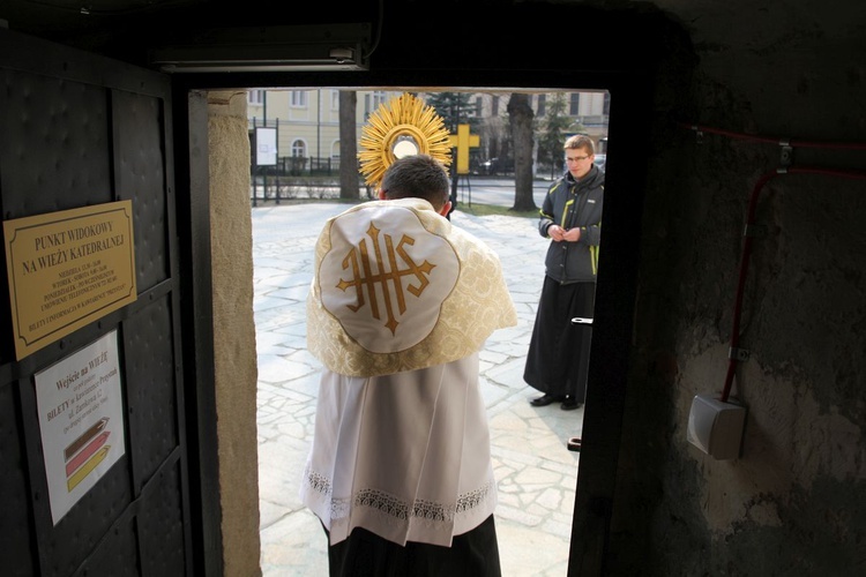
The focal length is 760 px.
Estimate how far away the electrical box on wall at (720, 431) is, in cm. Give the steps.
Opposite edges: (716, 396), (716, 459)
Physical span ≈ 14.5 cm
Apparent span = 459 - 396 = 63 px
Depth = focal length * physical span / apparent span = 760 * 14.5 / 63 = 174.9 cm
